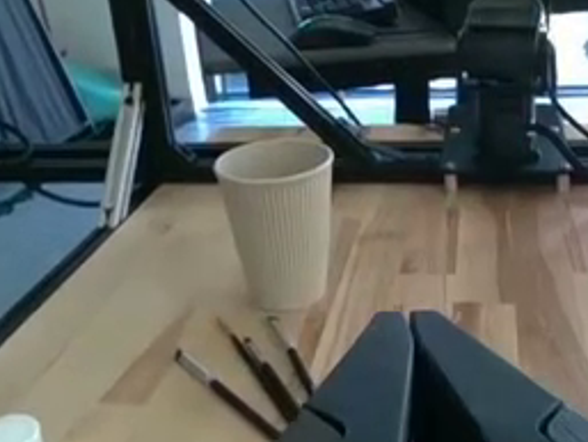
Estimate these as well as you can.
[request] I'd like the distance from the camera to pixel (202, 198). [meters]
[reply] 0.748 m
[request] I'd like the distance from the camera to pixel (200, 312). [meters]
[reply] 0.553 m
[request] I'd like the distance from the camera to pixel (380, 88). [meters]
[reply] 1.023 m
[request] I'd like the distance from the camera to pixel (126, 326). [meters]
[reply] 0.547 m
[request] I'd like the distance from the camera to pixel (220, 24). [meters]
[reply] 0.710 m
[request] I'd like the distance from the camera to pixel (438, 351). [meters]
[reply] 0.087 m
